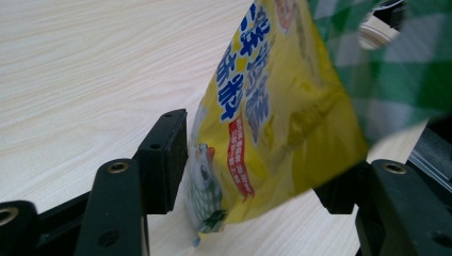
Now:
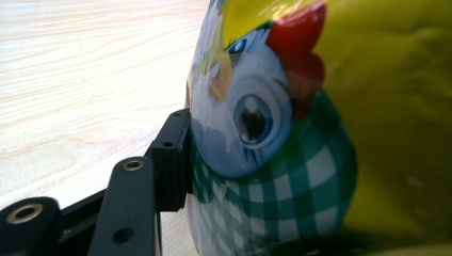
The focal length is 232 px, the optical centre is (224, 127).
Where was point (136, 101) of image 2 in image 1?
[136, 92]
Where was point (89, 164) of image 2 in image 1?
[103, 147]
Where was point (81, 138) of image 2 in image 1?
[94, 126]
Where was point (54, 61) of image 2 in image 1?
[63, 57]
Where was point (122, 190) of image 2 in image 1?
on the gripper
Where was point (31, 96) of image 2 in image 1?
[49, 91]
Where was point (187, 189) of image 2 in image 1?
on the gripper
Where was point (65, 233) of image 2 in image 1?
on the gripper
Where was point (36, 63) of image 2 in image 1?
[48, 60]
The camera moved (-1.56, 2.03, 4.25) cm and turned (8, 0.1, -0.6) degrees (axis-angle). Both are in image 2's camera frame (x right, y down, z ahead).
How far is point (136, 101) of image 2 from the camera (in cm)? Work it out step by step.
Match in image 1: (136, 92)
Lens distortion: small
Without the rotation = (136, 92) rotated by (-8, -0.1, 0.6) degrees = (137, 124)
Parallax in y = 124 − 101 = 23 px
Pixels from centre = 124 − 127 = -3 px
Depth = (focal length × move down − pixels from centre × move ahead) ÷ parallax = (232 × 2.03 − (-3) × 4.25) ÷ 23 = (470.96 − (-12.75)) ÷ 23 = 483.71 ÷ 23 = 21.0 cm
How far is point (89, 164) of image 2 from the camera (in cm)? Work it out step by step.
Match in image 1: (103, 147)
Lens distortion: small
Without the rotation = (103, 147) rotated by (-8, -0.1, 0.6) degrees = (99, 179)
Parallax in y = 179 − 164 = 15 px
Pixels from centre = 179 − 127 = 52 px
Depth = (focal length × move down − pixels from centre × move ahead) ÷ parallax = (232 × 2.03 − 52 × 4.25) ÷ 15 = (470.96 − 221) ÷ 15 = 249.96 ÷ 15 = 16.7 cm
